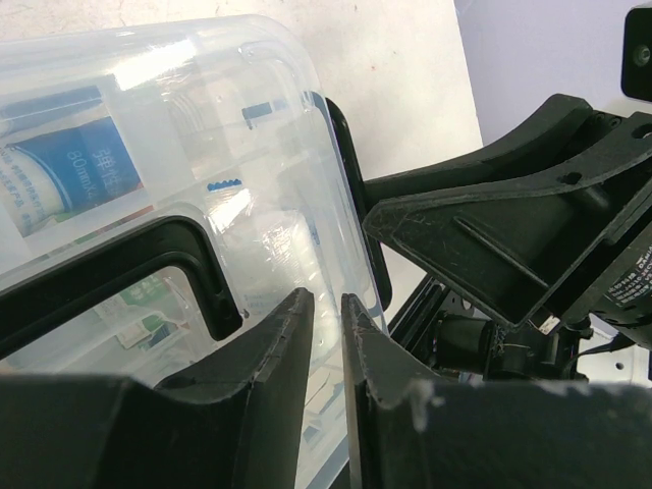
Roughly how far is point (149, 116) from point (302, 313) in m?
0.065

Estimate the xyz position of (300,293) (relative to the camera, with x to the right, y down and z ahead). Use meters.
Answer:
(-0.008, 0.016, 0.139)

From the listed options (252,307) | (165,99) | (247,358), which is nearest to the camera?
(247,358)

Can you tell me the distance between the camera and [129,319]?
0.348ft

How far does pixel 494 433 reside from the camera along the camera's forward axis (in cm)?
3.0

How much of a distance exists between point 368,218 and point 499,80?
53.8 centimetres

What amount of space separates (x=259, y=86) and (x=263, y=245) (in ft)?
0.159

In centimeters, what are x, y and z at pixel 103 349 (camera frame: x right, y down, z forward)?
(-5.1, 2.4, 10.2)

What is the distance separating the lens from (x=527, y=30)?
0.558m

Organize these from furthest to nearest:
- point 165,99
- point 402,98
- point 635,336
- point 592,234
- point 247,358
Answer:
point 402,98 → point 635,336 → point 592,234 → point 165,99 → point 247,358

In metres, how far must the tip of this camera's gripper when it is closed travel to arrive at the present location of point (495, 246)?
0.077

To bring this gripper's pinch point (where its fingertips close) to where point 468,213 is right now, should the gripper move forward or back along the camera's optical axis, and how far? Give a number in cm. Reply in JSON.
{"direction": "forward", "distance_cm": 2.4}

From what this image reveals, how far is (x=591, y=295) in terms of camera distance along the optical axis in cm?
18.3

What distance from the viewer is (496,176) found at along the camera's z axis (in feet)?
0.656

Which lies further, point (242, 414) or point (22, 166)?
point (22, 166)

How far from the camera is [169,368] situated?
0.377ft

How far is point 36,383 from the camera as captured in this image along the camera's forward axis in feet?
0.110

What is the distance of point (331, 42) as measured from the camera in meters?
0.361

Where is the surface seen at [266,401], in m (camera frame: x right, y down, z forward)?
(-0.010, 0.027, 0.075)

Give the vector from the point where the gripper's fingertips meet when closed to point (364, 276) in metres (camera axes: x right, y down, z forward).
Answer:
(0.017, -0.005, 0.034)

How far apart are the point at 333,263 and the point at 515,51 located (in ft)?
1.804

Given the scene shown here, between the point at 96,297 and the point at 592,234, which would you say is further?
the point at 592,234

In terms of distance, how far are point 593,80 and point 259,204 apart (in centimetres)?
57.5

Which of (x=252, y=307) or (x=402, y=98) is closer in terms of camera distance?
(x=252, y=307)

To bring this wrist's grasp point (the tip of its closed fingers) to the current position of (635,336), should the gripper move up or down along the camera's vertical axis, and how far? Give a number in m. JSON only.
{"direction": "down", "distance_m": 0.032}

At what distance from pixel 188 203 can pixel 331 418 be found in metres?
0.108

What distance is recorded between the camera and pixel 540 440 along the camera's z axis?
0.097 ft
